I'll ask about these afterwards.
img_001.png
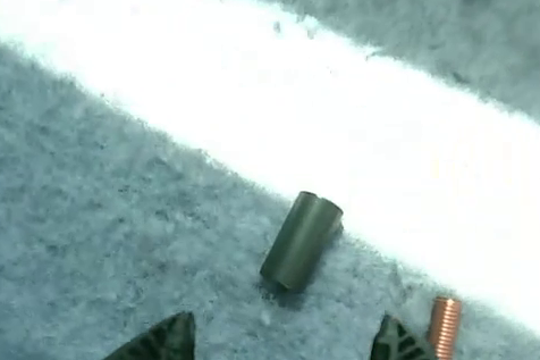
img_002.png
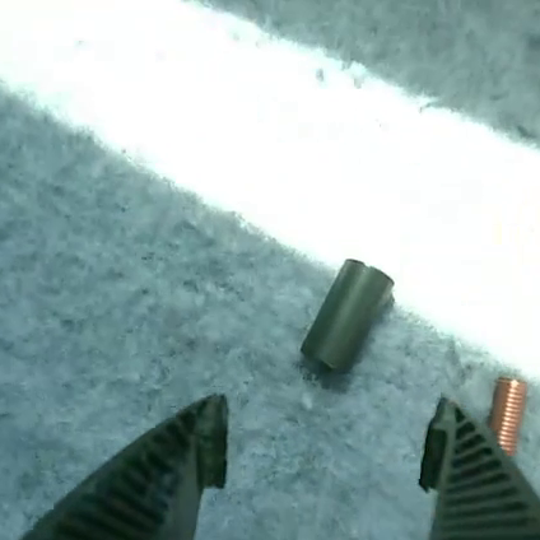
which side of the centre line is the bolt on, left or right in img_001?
Right.
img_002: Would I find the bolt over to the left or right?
Right.
